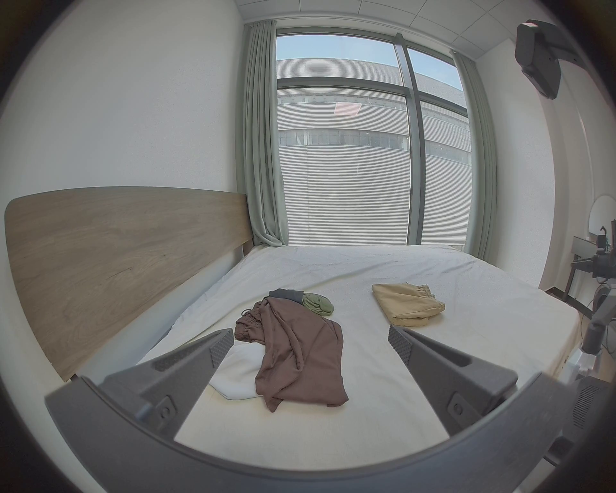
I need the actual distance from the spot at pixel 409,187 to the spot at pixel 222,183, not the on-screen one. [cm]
Best guess: 170 centimetres.

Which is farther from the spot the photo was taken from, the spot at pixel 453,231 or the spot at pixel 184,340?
I think the spot at pixel 453,231.

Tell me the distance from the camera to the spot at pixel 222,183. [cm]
Roughly 103 centimetres from the viewpoint.

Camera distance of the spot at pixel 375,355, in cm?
The camera is 39 centimetres from the spot at pixel 375,355.

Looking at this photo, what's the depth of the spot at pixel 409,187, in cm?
Somewhere near 149 centimetres.

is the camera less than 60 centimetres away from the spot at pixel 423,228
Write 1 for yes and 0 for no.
0

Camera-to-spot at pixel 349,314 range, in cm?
I'd estimate 57 centimetres.

